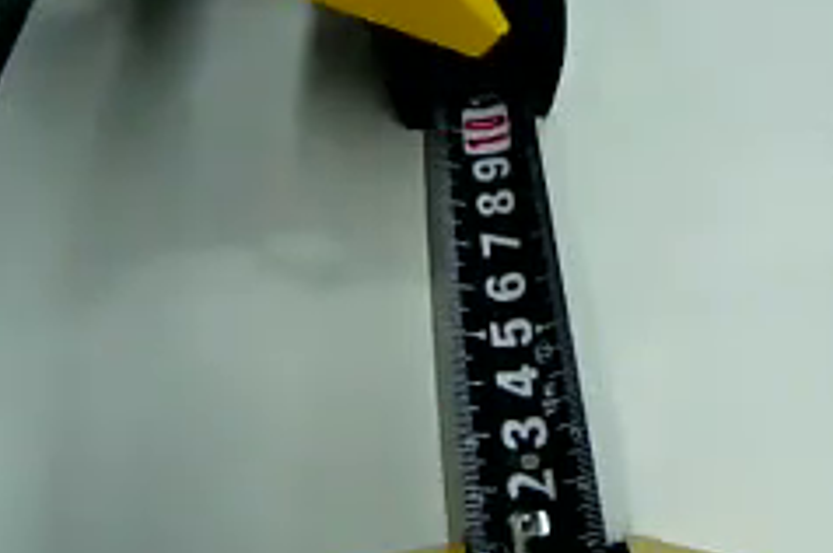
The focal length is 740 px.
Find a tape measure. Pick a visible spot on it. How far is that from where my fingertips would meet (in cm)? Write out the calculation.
Where the fingertips would meet: pixel (544, 538), depth ≈ 12.5 cm
Tape measure: pixel (512, 407), depth ≈ 12.8 cm
Forward = object depth − fingertip depth = 12.8 − 12.5 = 0.3 cm
Right of the fingertips ≈ -0.6 cm
Down from the fingertips ≈ -2.5 cm
Total distance = √(forward² + right² + down²) = √(0.3² + (-0.6)² + (-2.5)²) = 2.6 cm
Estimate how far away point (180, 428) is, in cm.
13.9
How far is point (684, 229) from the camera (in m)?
0.160
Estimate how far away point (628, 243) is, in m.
0.159
